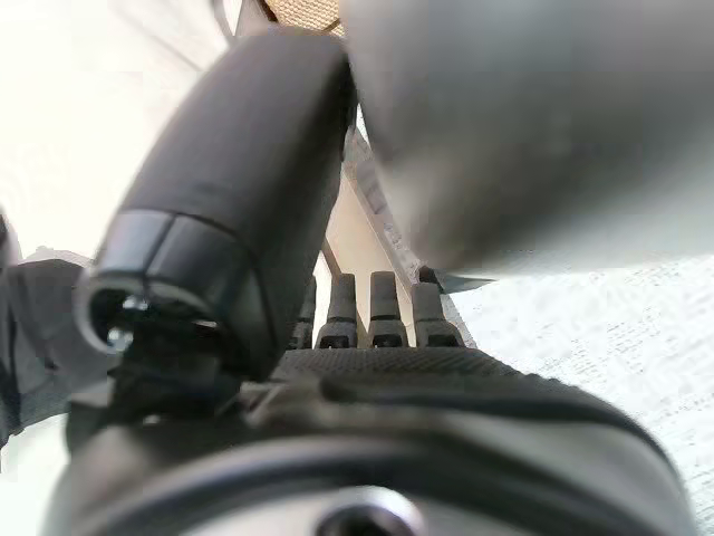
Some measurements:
Judge whether pixel <141, 29> lies more than 70 cm away from the camera. Reply YES or NO.
NO
How far from the camera would you say pixel <134, 134> is, in cm? A rough figure will do. Leave out the unit.
28
Could you tell me how far apart pixel <20, 219> and pixel <134, 134> really are, in cm? A rough figure will do. Leave out the unit.
15
Is pixel <702, 457> less than 30 cm out from the lens? Reply YES or NO.
NO
In this picture, how far from the camera is pixel <20, 219>, in cm? A rough figure will do. Leave out the unit.
31
What's the camera's distance to pixel <31, 480>, in cm? A rough figure will do. Leave out the unit.
34
